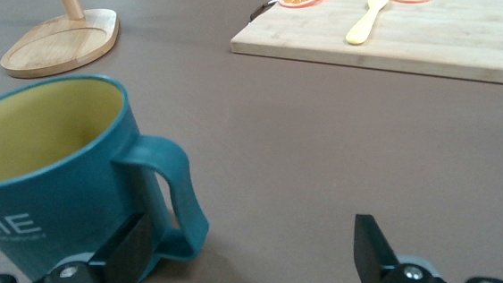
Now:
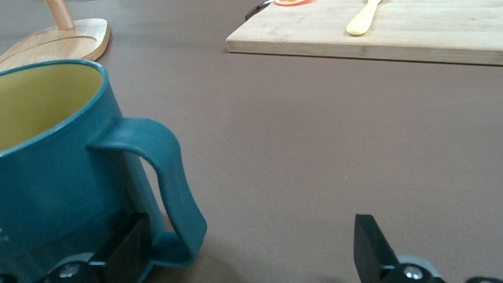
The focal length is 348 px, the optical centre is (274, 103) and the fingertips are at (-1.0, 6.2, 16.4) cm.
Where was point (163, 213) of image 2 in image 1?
[170, 212]
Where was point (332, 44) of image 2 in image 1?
[332, 52]
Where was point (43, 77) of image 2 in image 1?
[68, 90]
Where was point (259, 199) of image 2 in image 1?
[256, 201]
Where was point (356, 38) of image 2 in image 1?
[355, 48]
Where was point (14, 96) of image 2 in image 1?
[43, 105]
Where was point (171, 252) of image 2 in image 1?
[176, 247]
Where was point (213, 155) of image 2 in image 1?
[216, 156]
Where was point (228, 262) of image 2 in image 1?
[226, 257]
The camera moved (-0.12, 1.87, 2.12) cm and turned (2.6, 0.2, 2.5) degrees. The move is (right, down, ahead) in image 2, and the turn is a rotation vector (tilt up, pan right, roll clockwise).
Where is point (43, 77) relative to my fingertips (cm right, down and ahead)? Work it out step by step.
Match in image 1: (68, 90)
Lens distortion: small
With the camera's turn undone = (68, 90) rotated by (-2.6, -0.2, -2.5) degrees = (66, 115)
Shift in y = 115 − 77 = 38 px
Pixels from centre = 115 − 103 = 12 px
Depth = (focal length × move down − pixels from centre × move ahead) / shift = (348 × 1.87 − 12 × 2.12) / 38 = (650.76 − 25.44) / 38 = 625.32 / 38 = 16.5 cm
Right of the camera ≈ -11.1 cm
Down from the camera ≈ -1.2 cm
Offset = (right, down, depth) − fingertips = (-11.1, -1.2, 16.5) − (-1.0, 6.2, 16.4) = (-10.1, -7.4, 0.1) cm
Between the fingers? no
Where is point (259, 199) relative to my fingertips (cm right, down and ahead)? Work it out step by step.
Match in image 1: (256, 201)
Lens distortion: small
With the camera's turn undone = (256, 201) rotated by (-2.6, -0.2, -2.5) degrees = (259, 219)
Shift in y = 219 − 199 = 20 px
Pixels from centre = 219 − 103 = 116 px
Depth = (focal length × move down − pixels from centre × move ahead) / shift = (348 × 1.87 − 116 × 2.12) / 20 = (650.76 − 245.92) / 20 = 404.84 / 20 = 20.2 cm
Right of the camera = (x − centre x) × depth / focal length = (259 − 274) × 20.2 / 348 = -0.9 cm
Down from the camera = (y − centre y) × depth / focal length = (199 − 103) × 20.2 / 348 = 5.6 cm
Offset = (right, down, depth) − fingertips = (-0.9, 5.6, 20.2) − (-1.0, 6.2, 16.4) = (0.1, -0.6, 3.8) cm
Between the fingers? no
